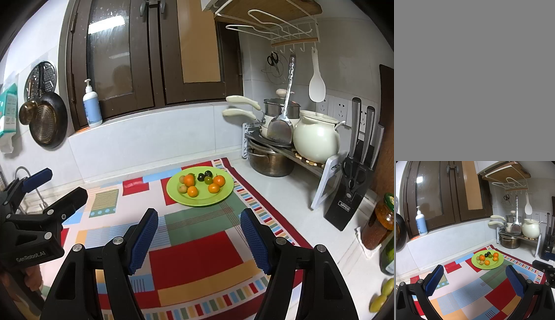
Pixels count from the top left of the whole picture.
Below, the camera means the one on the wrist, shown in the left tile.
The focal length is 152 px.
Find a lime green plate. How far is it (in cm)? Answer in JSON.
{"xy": [222, 194], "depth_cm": 44.7}
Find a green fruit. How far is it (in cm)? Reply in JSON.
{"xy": [208, 180], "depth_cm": 50.9}
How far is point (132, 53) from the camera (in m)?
0.418
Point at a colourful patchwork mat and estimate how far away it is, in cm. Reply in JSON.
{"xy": [197, 251], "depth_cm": 30.3}
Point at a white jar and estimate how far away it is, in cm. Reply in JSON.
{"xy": [315, 138], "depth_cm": 30.1}
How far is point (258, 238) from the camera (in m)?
0.080
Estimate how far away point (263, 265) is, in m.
0.067
